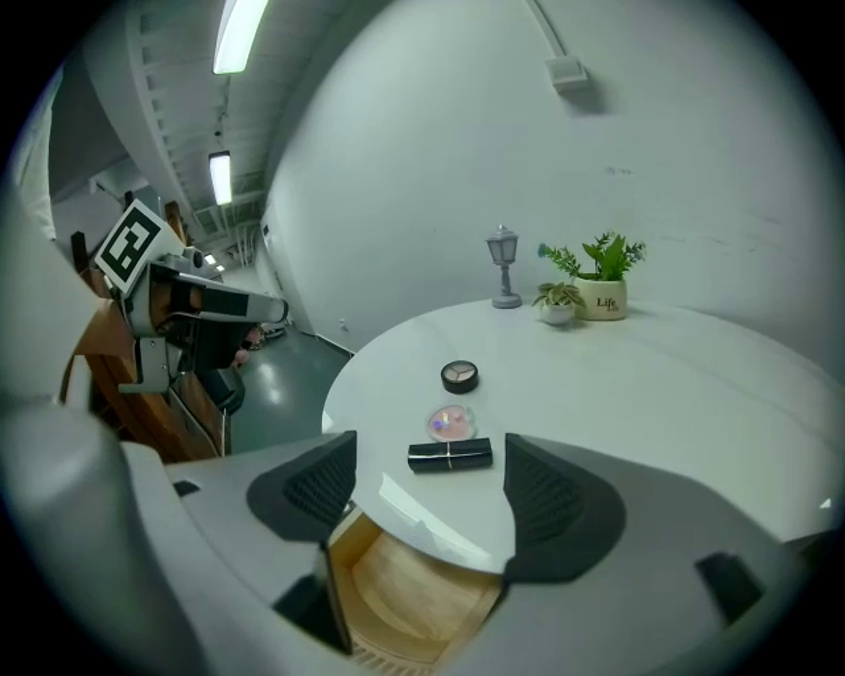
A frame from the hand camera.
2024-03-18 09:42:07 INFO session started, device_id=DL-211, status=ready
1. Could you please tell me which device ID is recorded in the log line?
The device ID recorded in the log line is DL-211.
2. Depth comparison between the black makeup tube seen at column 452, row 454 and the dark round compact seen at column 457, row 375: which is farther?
dark round compact
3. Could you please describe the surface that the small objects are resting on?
They are resting on a smooth white table with a curved edge.
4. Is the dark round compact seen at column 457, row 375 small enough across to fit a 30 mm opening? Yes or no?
no
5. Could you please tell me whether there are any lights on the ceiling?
Yes, there are.
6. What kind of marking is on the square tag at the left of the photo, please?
A blocky black-and-white pattern
